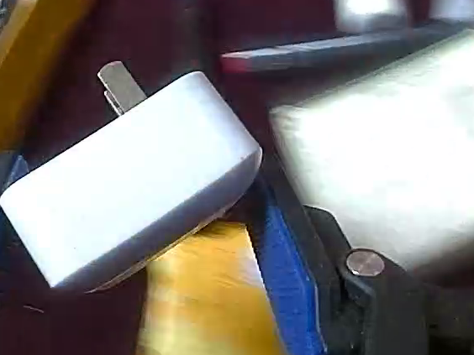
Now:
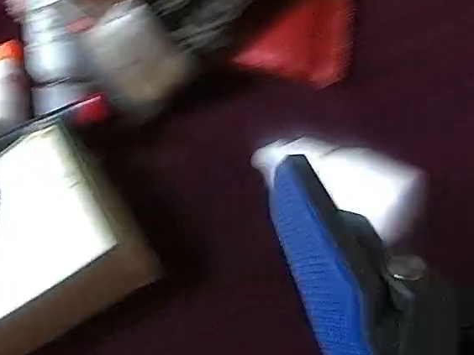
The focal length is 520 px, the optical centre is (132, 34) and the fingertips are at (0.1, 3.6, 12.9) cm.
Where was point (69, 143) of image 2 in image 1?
out of view
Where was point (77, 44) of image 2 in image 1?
out of view
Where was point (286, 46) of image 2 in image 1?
out of view
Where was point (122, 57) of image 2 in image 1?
out of view
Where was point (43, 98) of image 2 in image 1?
[443, 3]
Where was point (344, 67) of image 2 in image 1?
out of view
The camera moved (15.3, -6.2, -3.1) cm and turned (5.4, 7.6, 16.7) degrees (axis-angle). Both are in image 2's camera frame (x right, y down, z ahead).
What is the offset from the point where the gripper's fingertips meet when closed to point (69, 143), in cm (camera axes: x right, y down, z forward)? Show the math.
Same point in image 1: out of view, so can't triangulate
Depth by eye ≈ 21.1 cm
Right of the camera = (x − centre x) × depth ÷ focal length = (69 − 132) × 21.1 ÷ 520 = -2.6 cm
Down from the camera = (y − centre y) × depth ÷ focal length = (143 − 34) × 21.1 ÷ 520 = 4.4 cm
Offset = (right, down, depth) − fingertips = (-2.6, 4.4, 21.1) − (0.1, 3.6, 12.9) = (-2.7, 0.8, 8.2) cm
Between the fingers? no
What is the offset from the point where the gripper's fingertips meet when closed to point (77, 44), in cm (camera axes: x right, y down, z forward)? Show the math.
Same point in image 1: out of view, so can't triangulate
Depth by eye ≈ 23.3 cm
Right of the camera = (x − centre x) × depth ÷ focal length = (77 − 132) × 23.3 ÷ 520 = -2.5 cm
Down from the camera = (y − centre y) × depth ÷ focal length = (44 − 34) × 23.3 ÷ 520 = 0.4 cm
Offset = (right, down, depth) − fingertips = (-2.5, 0.4, 23.3) − (0.1, 3.6, 12.9) = (-2.6, -3.2, 10.4) cm
Between the fingers? no
